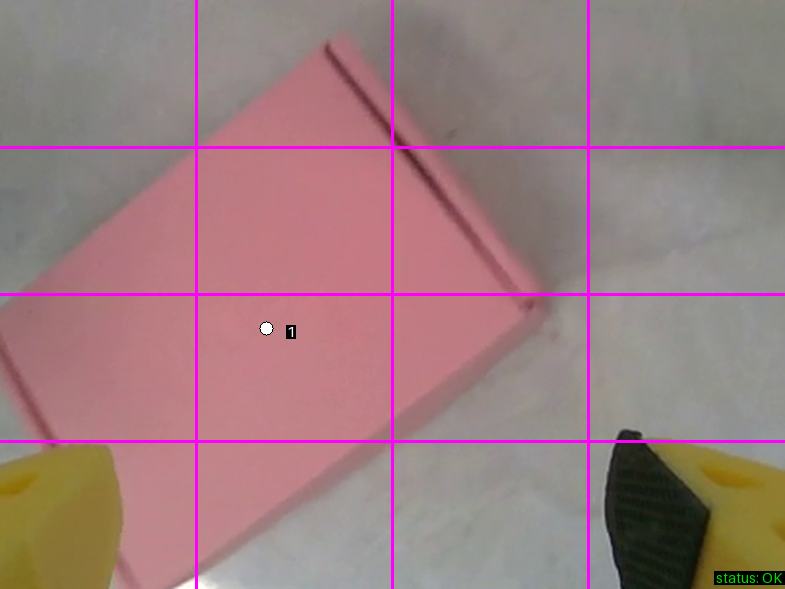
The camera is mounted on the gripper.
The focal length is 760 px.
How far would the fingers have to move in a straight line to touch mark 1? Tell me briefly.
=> It measures 0.134 meters.
